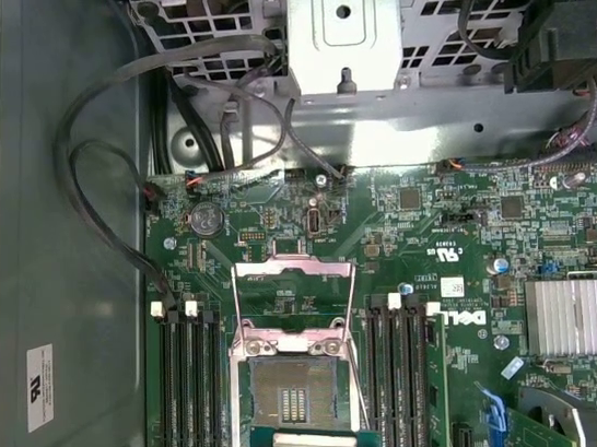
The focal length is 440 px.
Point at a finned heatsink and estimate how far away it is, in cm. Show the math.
Location: (564, 317)
Opposite edges: (563, 279), (565, 355)
Size in the image = sqrt((565 - 563)^2 + (355 - 279)^2) = 76 px
Actual size ≈ 4.2 cm
Depth = focal length * actual size / size in the image = 440 * 4.2 / 76 = 24.3 cm
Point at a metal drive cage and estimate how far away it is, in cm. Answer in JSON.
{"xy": [362, 66], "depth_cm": 18.4}
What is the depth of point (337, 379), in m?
0.253
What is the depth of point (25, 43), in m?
0.152
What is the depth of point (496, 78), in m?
0.272
